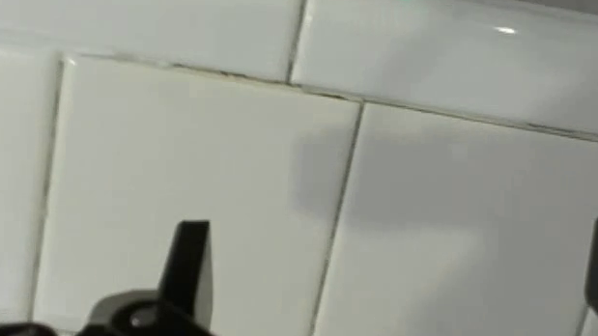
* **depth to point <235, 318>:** 286 mm
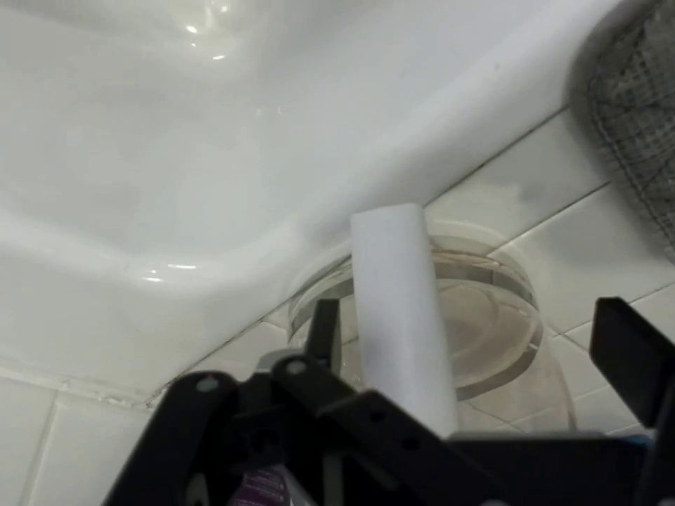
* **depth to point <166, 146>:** 330 mm
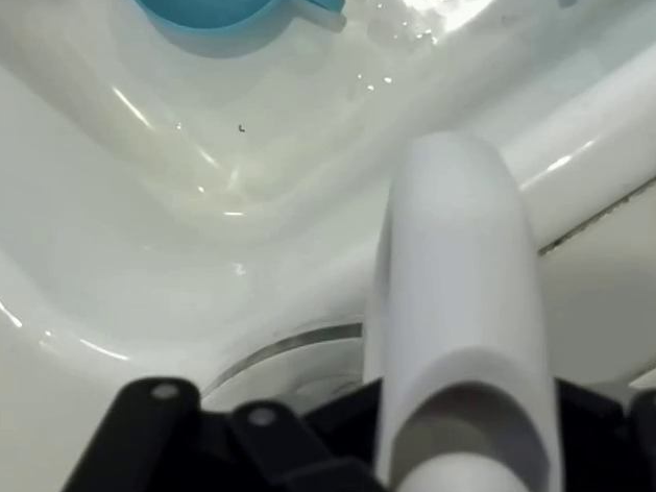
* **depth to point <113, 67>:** 442 mm
